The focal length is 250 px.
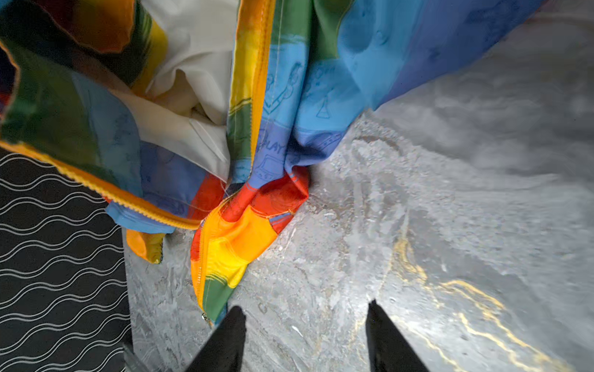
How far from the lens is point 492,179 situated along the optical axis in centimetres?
14.0

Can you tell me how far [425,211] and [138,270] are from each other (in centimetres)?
57.6

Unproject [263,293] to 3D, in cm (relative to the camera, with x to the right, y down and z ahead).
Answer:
(-3.8, 11.3, 28.3)

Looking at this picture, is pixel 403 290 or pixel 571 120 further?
pixel 403 290

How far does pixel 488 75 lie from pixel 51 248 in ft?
2.523

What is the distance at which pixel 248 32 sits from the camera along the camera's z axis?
168mm

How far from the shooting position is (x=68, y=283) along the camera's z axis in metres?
0.562

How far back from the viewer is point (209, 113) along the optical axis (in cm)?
22.1

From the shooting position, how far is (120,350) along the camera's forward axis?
638 millimetres

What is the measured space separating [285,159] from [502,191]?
14.4 cm

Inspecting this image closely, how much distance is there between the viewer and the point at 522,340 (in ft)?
0.456

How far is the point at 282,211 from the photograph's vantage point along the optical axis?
221 mm

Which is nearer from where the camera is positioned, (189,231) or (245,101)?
(245,101)

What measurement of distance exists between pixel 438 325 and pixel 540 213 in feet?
0.300

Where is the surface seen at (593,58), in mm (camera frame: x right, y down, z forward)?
(141, -57, 110)

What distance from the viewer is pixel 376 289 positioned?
194 millimetres

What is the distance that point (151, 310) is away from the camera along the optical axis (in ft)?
1.668

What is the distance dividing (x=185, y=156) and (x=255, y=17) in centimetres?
10.6

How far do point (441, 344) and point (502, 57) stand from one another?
17.3 cm

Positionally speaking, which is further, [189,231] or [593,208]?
[189,231]

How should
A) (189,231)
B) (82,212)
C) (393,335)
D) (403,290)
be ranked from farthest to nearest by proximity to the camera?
1. (82,212)
2. (189,231)
3. (403,290)
4. (393,335)

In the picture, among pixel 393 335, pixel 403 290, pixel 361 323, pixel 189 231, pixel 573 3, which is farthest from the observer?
pixel 189 231

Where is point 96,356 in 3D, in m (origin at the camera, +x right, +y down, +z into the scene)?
(-0.466, 0.371, 0.602)
